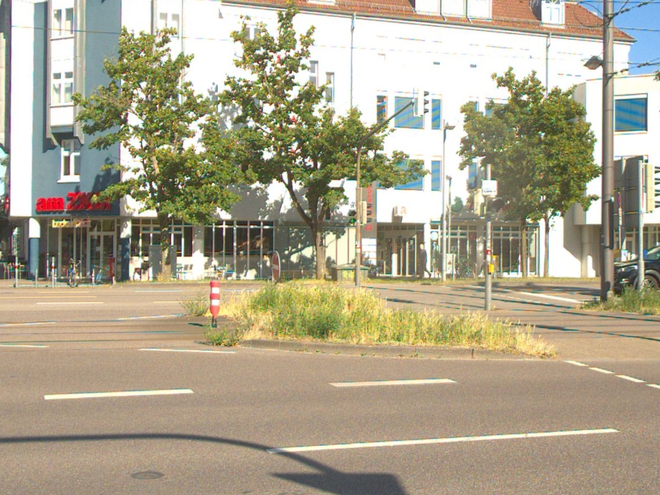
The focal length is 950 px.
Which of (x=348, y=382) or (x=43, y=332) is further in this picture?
(x=43, y=332)

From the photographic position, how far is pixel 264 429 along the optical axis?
25.6 feet

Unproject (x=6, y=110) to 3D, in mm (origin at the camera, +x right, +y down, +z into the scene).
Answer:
(-16574, -6699, 48984)

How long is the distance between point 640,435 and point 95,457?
4278 millimetres

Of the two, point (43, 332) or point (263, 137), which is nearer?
point (43, 332)

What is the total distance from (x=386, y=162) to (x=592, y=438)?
3866 cm

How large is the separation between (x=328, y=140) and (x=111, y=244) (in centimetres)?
1678

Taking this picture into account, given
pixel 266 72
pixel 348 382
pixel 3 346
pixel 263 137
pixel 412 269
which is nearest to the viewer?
pixel 348 382

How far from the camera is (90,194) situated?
46009mm

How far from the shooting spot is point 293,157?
4307cm

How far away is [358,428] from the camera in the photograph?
25.9ft

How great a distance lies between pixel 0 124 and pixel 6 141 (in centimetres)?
89

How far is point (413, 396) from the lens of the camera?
9546 millimetres

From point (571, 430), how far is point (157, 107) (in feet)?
105

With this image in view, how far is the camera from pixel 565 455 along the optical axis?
7071 mm

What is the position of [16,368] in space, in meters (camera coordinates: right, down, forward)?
(-3.82, 1.40, 11.64)

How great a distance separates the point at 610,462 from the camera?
6778 millimetres

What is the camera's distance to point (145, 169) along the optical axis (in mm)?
39281

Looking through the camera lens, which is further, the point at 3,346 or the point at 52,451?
the point at 3,346

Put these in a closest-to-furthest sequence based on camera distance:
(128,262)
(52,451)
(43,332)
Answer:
(52,451) < (43,332) < (128,262)

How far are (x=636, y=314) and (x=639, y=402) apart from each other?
1284 centimetres

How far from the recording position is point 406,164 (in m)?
42.9

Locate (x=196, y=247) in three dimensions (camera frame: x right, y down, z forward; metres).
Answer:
(-6.86, 0.00, 49.04)
